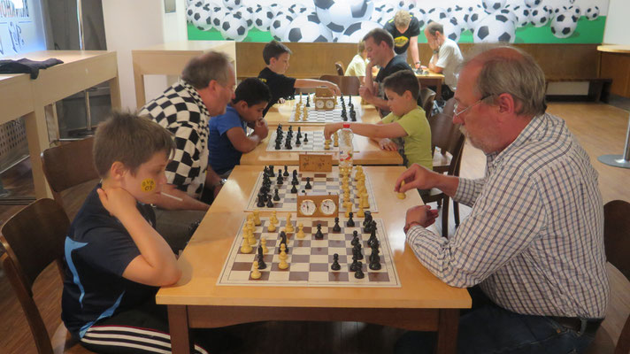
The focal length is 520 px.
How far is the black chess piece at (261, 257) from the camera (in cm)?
145.4
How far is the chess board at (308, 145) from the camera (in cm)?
286.7
